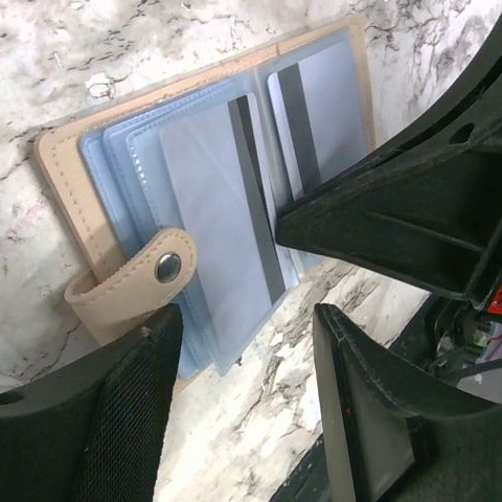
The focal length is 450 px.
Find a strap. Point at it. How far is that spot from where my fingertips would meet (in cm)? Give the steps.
Where the fingertips would meet: at (246, 313), depth: about 14.9 cm
Strap: at (115, 303), depth: about 12.8 cm
Forward = object depth - fingertip depth = 12.8 - 14.9 = -2.1 cm
Right of the fingertips: about -3.6 cm
Down from the fingertips: about -0.5 cm
Distance = sqrt(forward^2 + right^2 + down^2) = sqrt((-2.1)^2 + (-3.6)^2 + (-0.5)^2) = 4.2 cm
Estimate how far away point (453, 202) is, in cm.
17.0
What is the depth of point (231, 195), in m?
0.17
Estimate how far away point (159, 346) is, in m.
0.12
